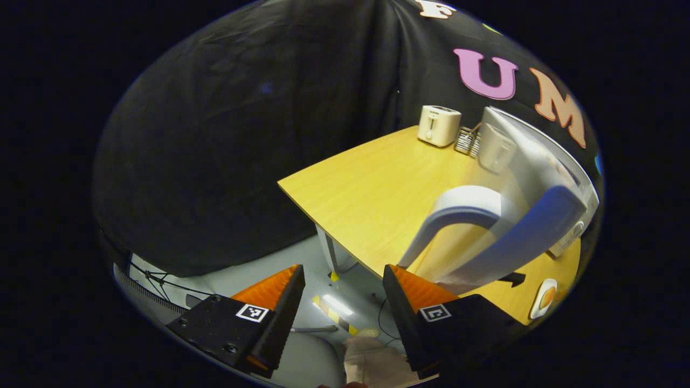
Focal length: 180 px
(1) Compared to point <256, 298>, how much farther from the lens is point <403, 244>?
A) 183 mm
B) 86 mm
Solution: A
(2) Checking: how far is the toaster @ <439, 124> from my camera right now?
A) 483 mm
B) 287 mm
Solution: A
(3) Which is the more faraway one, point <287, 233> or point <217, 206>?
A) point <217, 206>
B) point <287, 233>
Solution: B
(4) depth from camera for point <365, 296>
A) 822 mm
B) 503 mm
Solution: A
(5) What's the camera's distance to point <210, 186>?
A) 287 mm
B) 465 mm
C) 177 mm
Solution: B
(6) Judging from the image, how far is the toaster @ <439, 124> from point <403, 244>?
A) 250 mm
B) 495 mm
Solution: B
